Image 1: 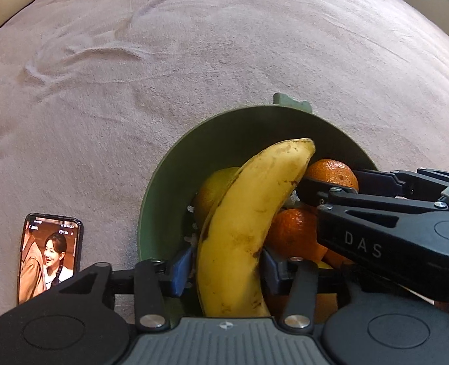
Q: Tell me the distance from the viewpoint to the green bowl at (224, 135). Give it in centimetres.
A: roughly 18.1 centimeters
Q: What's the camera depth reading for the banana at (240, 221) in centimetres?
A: roughly 12.8 centimeters
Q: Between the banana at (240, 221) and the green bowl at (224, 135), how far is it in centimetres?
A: roughly 7.7 centimeters
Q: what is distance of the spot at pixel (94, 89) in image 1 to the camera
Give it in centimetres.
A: roughly 27.0 centimeters
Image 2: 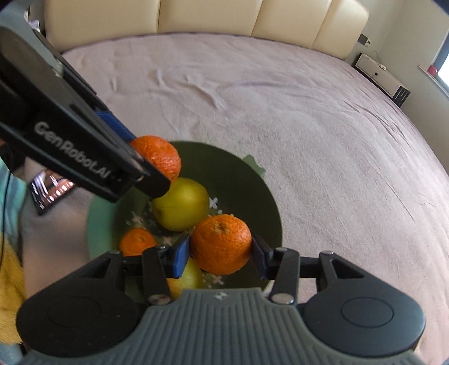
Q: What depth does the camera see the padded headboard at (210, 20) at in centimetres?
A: roughly 69.5 centimeters
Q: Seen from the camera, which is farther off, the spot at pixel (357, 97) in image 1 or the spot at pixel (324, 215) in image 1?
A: the spot at pixel (357, 97) in image 1
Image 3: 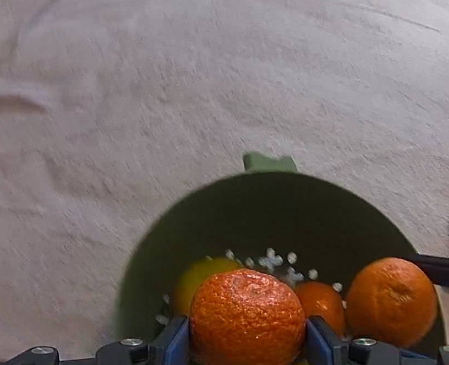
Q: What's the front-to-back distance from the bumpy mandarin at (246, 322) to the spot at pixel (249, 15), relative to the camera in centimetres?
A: roughly 36.6 centimeters
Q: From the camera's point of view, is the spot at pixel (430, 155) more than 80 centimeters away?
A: no
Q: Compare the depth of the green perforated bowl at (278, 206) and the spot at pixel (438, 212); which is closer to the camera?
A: the green perforated bowl at (278, 206)
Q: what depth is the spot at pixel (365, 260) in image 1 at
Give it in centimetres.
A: roughly 8.4 centimeters
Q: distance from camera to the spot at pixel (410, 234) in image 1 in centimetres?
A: roughly 6.9 centimeters
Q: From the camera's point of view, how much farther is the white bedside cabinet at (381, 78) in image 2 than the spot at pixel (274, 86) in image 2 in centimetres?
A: roughly 62.8 centimeters
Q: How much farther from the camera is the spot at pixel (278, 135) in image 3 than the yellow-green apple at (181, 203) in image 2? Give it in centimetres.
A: 15.8 centimeters
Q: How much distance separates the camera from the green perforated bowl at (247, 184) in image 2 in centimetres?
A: roughly 24.8 centimeters
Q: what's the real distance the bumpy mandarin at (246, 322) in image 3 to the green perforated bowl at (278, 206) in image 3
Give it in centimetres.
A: roughly 14.8 centimeters
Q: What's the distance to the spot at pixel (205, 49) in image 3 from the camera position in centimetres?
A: roughly 44.0 centimeters
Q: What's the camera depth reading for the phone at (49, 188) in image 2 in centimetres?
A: roughly 23.9 centimeters
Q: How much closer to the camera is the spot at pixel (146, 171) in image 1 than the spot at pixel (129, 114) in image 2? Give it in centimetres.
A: 12.9 centimeters
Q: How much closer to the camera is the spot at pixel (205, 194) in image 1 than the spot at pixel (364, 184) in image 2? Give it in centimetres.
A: 21.9 centimeters
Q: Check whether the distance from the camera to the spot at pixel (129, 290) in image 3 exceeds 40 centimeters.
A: no
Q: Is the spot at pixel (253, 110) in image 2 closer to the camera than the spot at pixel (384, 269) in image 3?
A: no
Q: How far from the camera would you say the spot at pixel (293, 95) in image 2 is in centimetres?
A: roughly 54.6 centimeters
